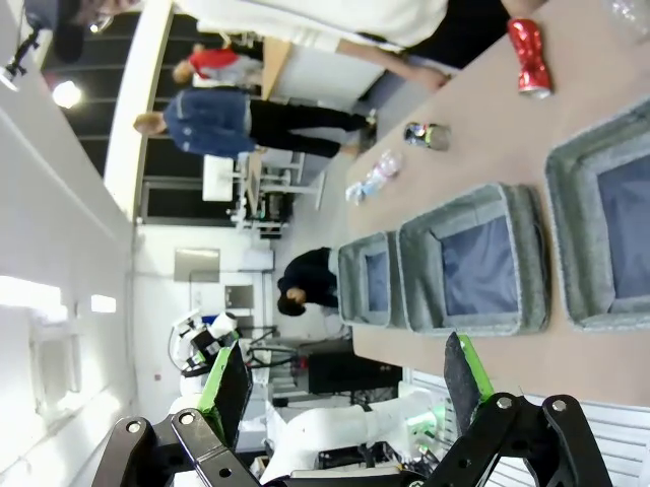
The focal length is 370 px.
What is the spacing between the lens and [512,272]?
1.782 ft

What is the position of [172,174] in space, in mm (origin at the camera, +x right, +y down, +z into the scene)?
(-2759, -1437, 6417)

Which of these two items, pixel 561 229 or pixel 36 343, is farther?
pixel 36 343

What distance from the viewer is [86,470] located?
261.6 centimetres

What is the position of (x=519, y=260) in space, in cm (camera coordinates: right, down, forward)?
(26.6, 1.1, 45.6)

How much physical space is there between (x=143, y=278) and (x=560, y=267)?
6523 millimetres

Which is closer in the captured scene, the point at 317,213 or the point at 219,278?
the point at 317,213

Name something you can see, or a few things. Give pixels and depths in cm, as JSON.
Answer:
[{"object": "red can", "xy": [528, 57], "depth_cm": 43.7}]

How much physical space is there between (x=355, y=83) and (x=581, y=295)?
2819 mm

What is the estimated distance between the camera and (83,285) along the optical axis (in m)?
3.45

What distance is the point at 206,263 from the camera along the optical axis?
20.851 feet

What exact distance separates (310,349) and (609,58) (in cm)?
201.6

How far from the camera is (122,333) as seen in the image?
4.96 metres

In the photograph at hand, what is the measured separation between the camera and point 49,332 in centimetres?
245.4

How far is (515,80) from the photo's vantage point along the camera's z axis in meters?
0.52

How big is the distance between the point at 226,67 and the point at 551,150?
446.3 cm

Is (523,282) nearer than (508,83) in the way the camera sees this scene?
Yes

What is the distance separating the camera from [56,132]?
254.3 cm
